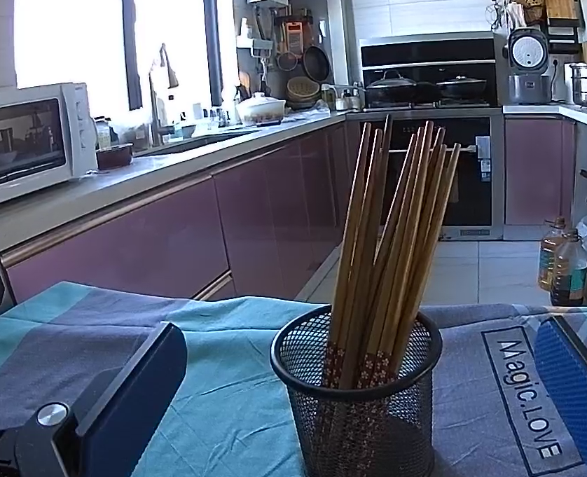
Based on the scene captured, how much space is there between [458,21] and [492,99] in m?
0.679

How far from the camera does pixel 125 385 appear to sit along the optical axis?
82mm

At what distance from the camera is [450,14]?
8.335 ft

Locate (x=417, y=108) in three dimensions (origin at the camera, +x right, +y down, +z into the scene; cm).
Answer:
(70.5, -74.8, 233.6)

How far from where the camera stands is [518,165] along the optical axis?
2202 mm

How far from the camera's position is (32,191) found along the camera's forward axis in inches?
37.55

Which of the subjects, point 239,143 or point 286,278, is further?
point 286,278

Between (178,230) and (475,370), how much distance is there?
96.1 cm

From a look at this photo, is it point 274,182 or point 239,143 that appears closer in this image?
point 239,143

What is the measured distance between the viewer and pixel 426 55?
2588 mm

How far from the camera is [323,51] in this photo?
2970 millimetres

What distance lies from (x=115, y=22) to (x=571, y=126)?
234.9 cm

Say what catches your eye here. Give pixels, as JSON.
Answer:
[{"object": "black mesh cup", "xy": [364, 415]}]

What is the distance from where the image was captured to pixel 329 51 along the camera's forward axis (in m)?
2.954

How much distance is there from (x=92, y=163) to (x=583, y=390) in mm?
1189

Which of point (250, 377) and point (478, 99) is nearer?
point (250, 377)

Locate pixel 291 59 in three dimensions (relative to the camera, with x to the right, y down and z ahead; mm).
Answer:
(-44, -1283, 2918)

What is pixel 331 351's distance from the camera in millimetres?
235
